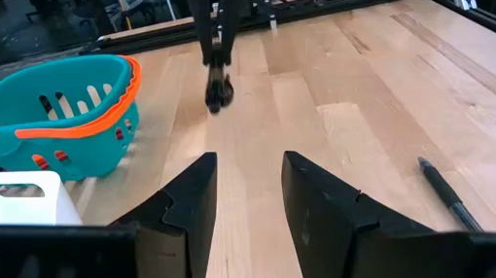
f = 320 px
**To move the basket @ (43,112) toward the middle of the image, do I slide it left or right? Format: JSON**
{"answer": "right"}

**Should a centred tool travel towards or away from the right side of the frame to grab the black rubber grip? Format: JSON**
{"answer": "towards"}

